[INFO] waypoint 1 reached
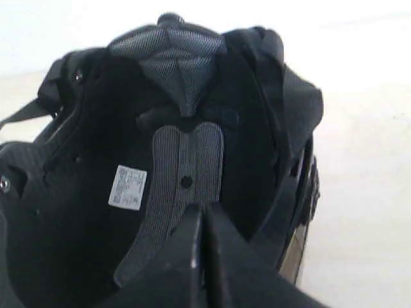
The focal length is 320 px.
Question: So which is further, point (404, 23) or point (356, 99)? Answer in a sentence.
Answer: My answer is point (404, 23).

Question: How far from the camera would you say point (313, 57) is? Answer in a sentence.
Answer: The camera is 54.5 centimeters from point (313, 57).

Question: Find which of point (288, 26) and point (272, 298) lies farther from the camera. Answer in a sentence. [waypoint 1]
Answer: Point (288, 26) is further away.

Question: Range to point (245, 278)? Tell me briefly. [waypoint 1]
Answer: Maybe 6.9 centimeters.

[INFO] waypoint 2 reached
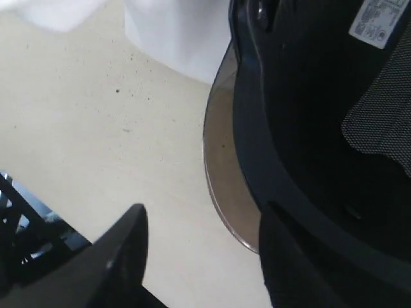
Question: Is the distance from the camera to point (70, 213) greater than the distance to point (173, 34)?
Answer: Yes

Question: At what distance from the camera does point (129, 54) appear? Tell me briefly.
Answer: 38.3 centimeters.

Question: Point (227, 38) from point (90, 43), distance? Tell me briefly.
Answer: Roughly 21.8 centimeters.

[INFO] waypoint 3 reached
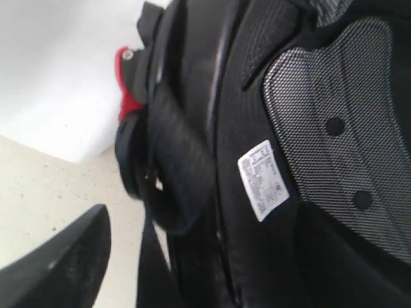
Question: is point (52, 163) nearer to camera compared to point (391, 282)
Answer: No

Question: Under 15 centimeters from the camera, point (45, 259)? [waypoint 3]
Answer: Yes

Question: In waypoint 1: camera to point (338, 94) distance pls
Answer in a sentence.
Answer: That's 45.0 centimeters.

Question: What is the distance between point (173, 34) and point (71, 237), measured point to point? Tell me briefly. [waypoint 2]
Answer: roughly 26.2 centimeters

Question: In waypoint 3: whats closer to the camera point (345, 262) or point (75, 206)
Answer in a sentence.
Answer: That would be point (345, 262).

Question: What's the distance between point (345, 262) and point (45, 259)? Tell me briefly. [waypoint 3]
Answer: Close to 7.5 centimeters.

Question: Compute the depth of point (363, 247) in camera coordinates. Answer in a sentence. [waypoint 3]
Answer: I'd estimate 8.4 centimeters.

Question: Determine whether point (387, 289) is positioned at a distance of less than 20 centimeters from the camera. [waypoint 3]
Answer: Yes

